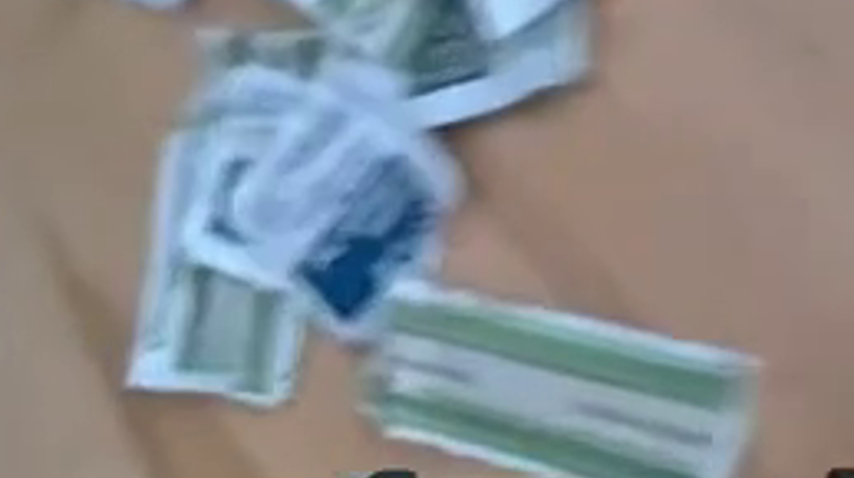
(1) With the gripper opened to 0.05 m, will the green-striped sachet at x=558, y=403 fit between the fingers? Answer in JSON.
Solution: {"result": true}
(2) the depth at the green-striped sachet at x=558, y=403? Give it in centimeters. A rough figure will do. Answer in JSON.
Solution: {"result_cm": 22}
